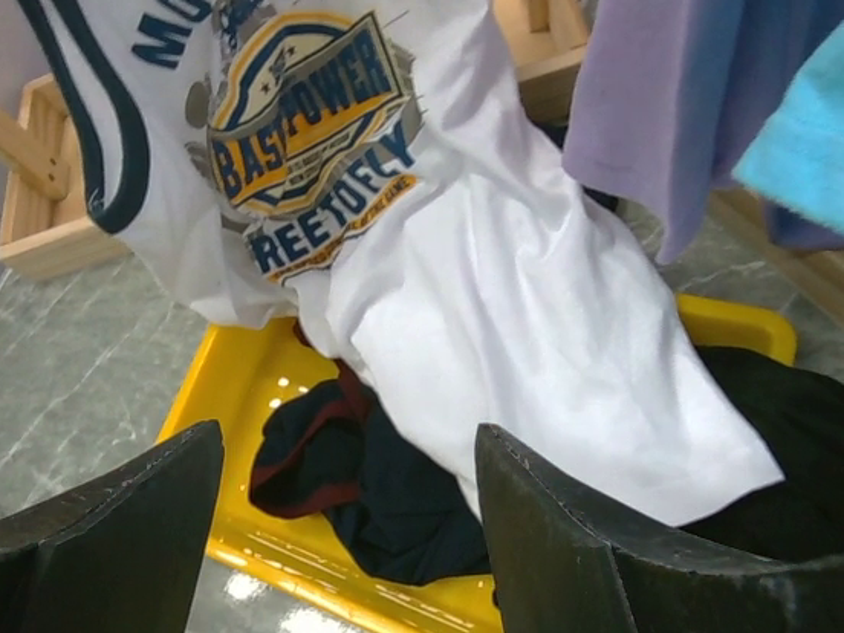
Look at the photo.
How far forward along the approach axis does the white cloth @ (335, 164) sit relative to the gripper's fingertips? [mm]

Around 252 millimeters

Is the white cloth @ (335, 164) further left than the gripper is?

Yes

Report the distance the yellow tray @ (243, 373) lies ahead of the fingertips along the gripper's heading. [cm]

Around 22.1 centimeters

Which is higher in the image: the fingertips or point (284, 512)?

The fingertips

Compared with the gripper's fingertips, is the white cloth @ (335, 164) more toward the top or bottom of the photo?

Top

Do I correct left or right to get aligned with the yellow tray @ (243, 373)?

Left

